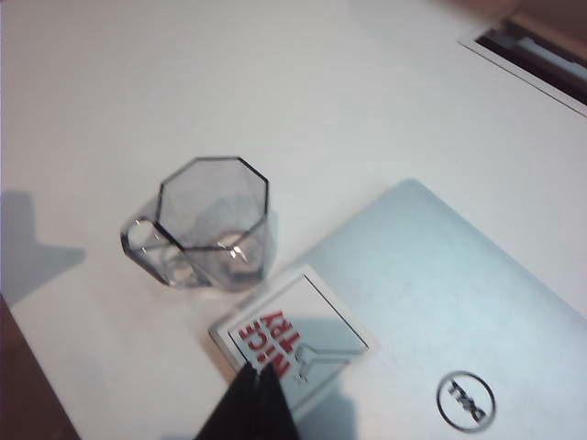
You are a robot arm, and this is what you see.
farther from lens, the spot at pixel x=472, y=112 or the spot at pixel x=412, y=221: the spot at pixel x=472, y=112
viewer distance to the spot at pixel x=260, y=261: 35.9 cm
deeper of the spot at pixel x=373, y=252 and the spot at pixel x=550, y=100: the spot at pixel x=550, y=100
